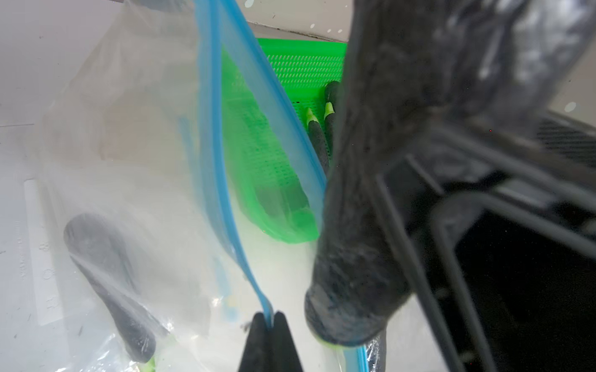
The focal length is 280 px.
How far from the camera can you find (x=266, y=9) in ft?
1.783

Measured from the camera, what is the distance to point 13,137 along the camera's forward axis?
27.7cm

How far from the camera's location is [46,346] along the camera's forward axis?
25.4cm

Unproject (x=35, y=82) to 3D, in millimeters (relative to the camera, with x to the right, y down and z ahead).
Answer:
(-318, -117, 303)

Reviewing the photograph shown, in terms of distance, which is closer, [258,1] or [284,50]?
[284,50]

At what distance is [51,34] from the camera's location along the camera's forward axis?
0.326 m

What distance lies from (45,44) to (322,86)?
0.429 m

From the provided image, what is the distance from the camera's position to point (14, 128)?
28.0cm

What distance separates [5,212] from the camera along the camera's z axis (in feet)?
0.849

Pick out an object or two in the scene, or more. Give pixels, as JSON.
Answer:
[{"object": "blue zipper strip", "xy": [214, 127]}, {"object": "bagged eggplant", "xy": [109, 267]}, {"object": "clear plastic zip-top bag", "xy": [149, 92]}]

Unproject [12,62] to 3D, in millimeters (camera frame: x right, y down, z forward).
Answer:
(-342, -138, 295)

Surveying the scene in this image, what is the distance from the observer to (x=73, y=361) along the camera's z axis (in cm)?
26.3

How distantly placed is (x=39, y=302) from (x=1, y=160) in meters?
0.145

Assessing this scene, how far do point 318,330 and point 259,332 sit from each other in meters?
0.022

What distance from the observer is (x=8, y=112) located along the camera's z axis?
0.280 meters

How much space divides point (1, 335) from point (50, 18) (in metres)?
0.355
